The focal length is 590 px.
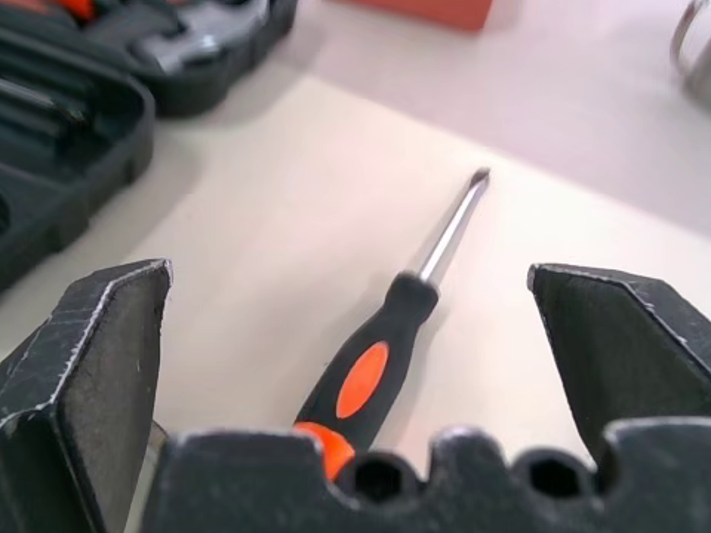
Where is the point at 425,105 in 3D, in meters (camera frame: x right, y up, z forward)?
(0.039, 0.091, 0.331)

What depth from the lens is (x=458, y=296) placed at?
0.24 m

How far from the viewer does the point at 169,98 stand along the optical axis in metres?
0.26

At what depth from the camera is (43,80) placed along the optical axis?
0.25m

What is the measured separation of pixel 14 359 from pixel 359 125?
26.2 centimetres

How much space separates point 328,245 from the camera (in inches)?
9.63

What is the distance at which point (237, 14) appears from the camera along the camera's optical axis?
0.31 meters

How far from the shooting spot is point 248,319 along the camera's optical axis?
0.700 feet

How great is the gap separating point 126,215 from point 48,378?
18.9 cm

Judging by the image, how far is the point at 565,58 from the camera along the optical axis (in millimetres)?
406

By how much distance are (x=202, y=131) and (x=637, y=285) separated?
0.787 feet

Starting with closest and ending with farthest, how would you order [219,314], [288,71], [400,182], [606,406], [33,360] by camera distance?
[33,360] < [606,406] < [219,314] < [400,182] < [288,71]

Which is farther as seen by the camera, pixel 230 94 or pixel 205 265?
pixel 230 94

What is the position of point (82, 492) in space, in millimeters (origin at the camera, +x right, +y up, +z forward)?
(-30, -25, 62)

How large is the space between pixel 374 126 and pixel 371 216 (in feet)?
0.23

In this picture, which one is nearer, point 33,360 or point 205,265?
point 33,360

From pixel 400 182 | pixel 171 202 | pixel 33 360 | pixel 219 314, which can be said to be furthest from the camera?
pixel 400 182

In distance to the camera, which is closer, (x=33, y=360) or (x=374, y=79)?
(x=33, y=360)

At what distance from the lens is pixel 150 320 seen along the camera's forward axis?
0.09m

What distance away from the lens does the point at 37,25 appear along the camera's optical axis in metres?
0.26

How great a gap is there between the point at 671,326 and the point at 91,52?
259 millimetres

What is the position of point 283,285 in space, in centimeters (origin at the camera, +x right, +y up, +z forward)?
(-2.8, -0.7, 22.7)

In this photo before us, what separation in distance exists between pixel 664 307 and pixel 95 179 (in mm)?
186
